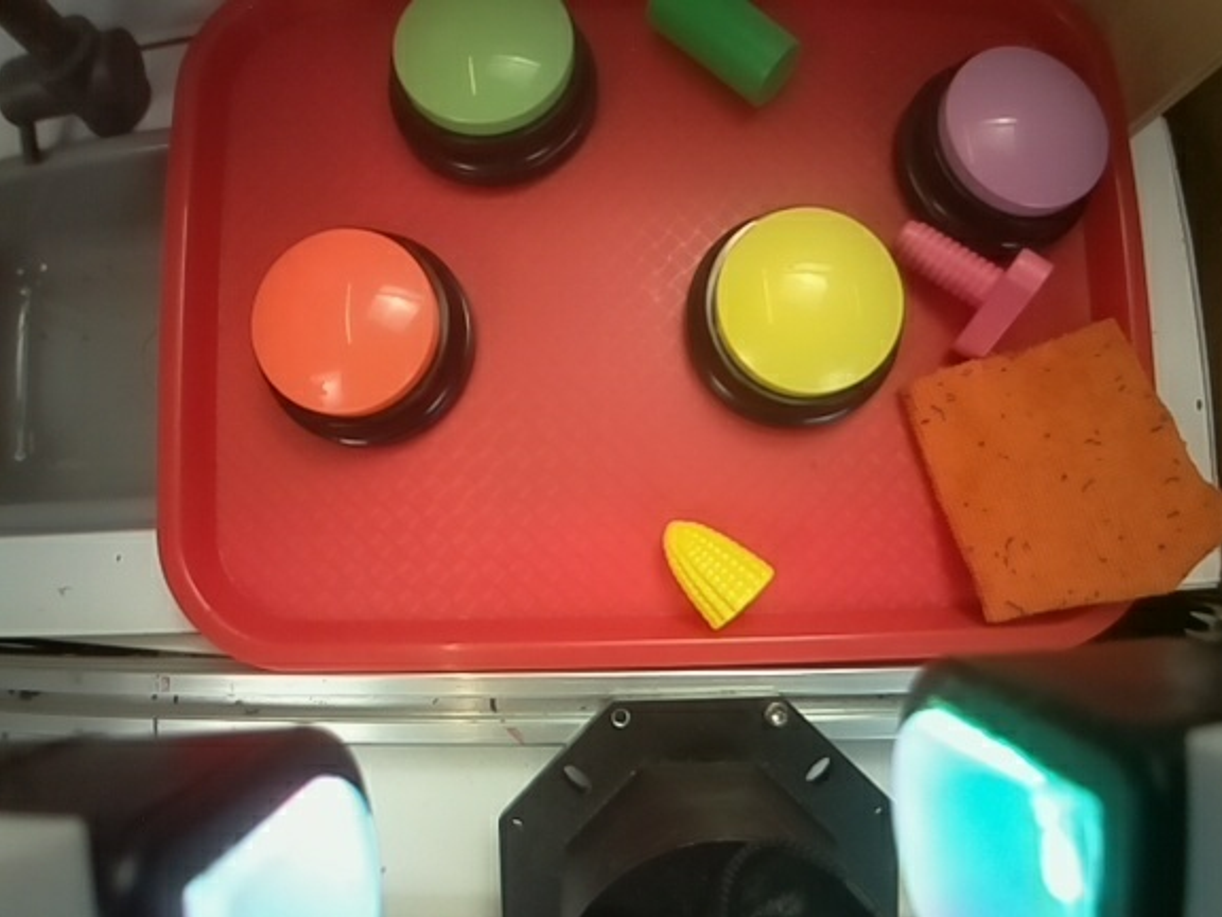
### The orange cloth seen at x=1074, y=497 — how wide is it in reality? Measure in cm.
That'd be about 9.9 cm.

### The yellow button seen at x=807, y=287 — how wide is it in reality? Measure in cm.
That'd be about 7.0 cm.

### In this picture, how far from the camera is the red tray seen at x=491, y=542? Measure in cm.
28.2 cm, roughly.

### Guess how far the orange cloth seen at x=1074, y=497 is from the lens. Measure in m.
The orange cloth seen at x=1074, y=497 sits about 0.262 m away.

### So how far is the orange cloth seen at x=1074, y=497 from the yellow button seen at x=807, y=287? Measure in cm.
Straight line: 13.1 cm.

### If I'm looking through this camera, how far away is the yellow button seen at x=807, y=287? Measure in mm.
Depth: 254 mm.

